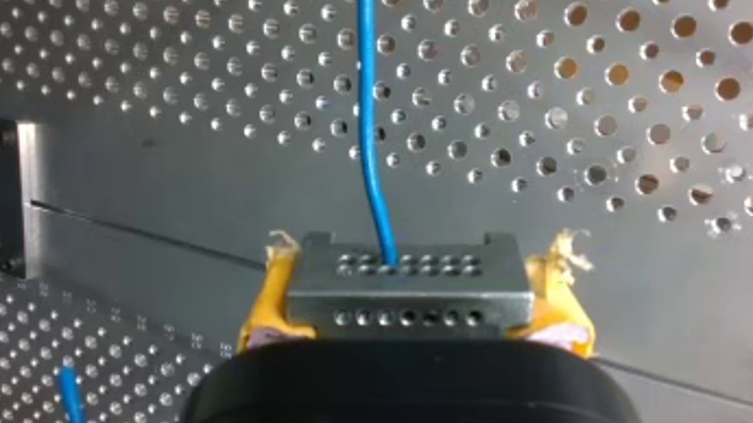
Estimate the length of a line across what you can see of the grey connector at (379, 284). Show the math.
Actual size: about 4.3 cm
Endpoints: (291, 284), (529, 286)
Size in the image = sqrt((529 - 291)^2 + (286 - 284)^2) = 238 px
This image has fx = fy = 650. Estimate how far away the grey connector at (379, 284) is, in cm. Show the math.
Depth = focal length * actual size / size in the image = 650 * 4.3 / 238 = 11.7 cm
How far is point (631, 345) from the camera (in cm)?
27.9
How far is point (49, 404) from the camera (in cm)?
44.2
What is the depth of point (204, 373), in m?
0.379
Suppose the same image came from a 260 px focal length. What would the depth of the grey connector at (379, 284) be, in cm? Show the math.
Depth = focal length * actual size / size in the image = 260 * 4.3 / 238 = 4.7 cm
